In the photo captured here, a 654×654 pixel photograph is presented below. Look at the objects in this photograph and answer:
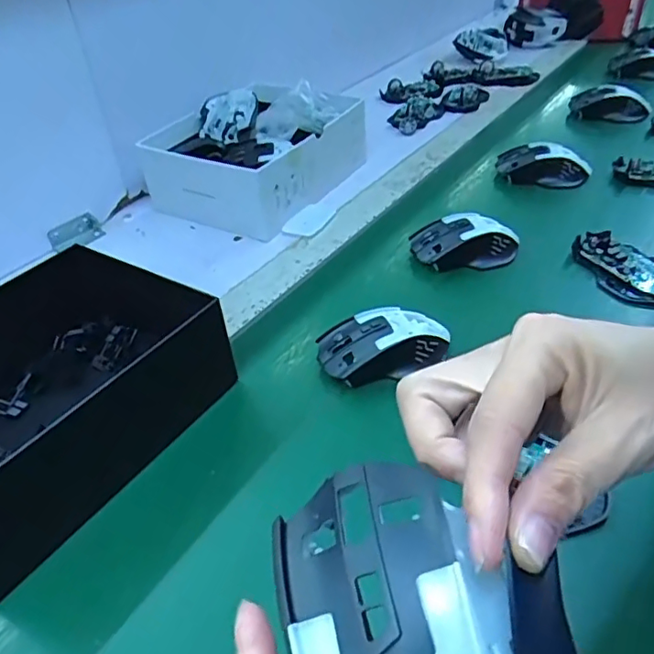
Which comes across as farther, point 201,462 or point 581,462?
point 201,462

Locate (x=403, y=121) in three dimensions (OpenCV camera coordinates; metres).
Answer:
(0.121, -0.325, 0.906)

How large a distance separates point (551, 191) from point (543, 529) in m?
0.618

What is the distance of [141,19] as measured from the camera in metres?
1.741

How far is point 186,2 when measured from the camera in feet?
5.666

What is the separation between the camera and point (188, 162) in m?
0.663

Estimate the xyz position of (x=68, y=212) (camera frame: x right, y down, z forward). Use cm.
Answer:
(-31.2, -13.8, 69.1)

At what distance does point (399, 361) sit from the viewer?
47.0 centimetres

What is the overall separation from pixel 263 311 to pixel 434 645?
43.6cm

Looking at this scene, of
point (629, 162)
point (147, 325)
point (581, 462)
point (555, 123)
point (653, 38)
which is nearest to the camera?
point (581, 462)

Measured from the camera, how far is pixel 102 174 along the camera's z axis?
2.338ft

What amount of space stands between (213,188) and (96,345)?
249 millimetres

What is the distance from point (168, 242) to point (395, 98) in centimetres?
55.8

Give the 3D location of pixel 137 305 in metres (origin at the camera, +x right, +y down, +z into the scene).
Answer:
(-0.169, -0.019, 0.513)

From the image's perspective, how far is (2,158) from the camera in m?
0.621

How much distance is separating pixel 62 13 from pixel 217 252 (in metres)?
0.301

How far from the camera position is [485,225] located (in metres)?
0.592

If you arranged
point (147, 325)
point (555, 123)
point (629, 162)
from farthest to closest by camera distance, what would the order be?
point (555, 123) > point (629, 162) > point (147, 325)

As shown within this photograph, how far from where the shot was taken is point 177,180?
0.696 meters

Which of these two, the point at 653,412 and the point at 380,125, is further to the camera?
the point at 380,125

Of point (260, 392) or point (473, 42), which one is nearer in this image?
point (260, 392)

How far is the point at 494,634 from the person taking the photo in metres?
0.155

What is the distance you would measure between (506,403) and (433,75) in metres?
1.004
